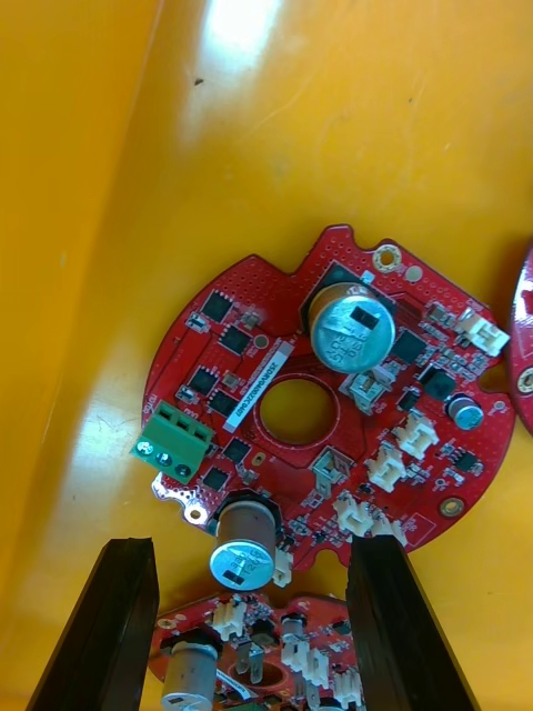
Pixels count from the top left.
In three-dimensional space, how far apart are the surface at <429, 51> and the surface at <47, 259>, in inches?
around 4 in

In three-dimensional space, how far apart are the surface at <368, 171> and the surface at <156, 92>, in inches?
around 2 in

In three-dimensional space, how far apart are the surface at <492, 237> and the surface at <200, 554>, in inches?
around 5 in

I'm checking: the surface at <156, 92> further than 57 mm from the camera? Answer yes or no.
yes

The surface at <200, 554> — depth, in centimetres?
around 14 cm

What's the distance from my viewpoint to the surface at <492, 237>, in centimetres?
around 10 cm

